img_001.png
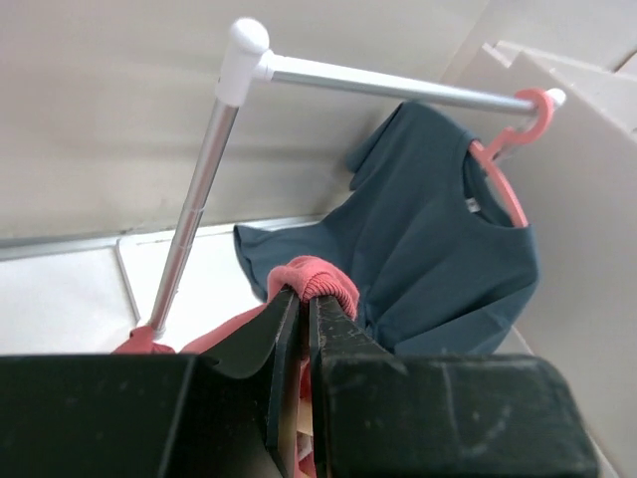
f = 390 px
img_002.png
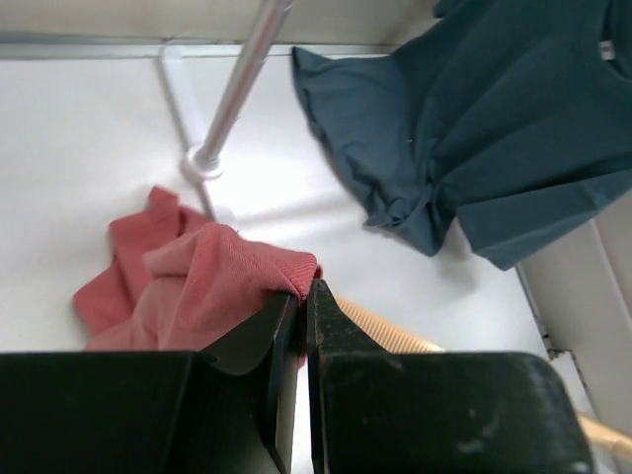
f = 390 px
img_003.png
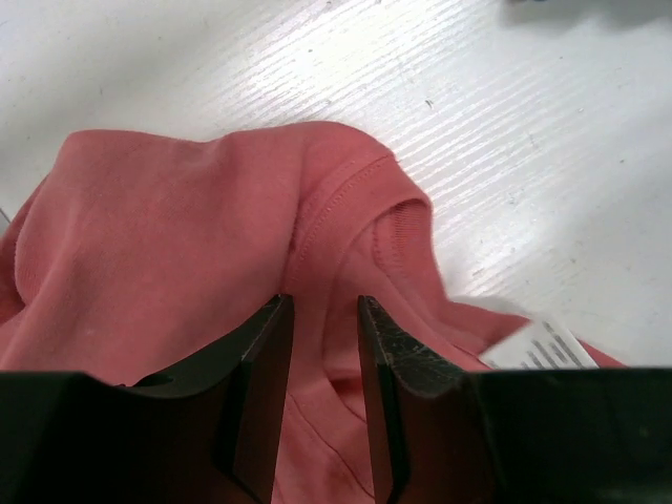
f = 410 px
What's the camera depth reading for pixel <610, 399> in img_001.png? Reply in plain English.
The camera depth at pixel <610, 399> in img_001.png is 26.6 in.
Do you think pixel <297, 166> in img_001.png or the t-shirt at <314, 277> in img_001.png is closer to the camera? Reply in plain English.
Out of pixel <297, 166> in img_001.png and the t-shirt at <314, 277> in img_001.png, closest to the camera is the t-shirt at <314, 277> in img_001.png.
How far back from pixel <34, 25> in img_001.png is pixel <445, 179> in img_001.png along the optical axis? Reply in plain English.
Taking pixel <34, 25> in img_001.png as the reference, pixel <445, 179> in img_001.png is farther away by 10.1 in.
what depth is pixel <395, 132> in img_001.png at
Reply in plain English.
The distance between the camera and pixel <395, 132> in img_001.png comes out to 29.9 in.
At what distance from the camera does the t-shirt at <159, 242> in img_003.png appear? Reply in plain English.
Along the camera's viewing axis, the t-shirt at <159, 242> in img_003.png is 5.4 in out.
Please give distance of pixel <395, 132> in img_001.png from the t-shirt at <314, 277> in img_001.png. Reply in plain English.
The vector from pixel <395, 132> in img_001.png to the t-shirt at <314, 277> in img_001.png has a length of 26.9 in.
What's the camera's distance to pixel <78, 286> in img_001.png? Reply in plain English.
From the look of it, pixel <78, 286> in img_001.png is 24.5 in from the camera.
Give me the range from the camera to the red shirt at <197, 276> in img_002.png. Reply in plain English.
The distance between the camera and the red shirt at <197, 276> in img_002.png comes out to 6.5 in.
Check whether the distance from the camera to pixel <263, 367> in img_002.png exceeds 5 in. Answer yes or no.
No
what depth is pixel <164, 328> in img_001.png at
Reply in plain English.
Looking through the camera, pixel <164, 328> in img_001.png is about 23.9 in away.
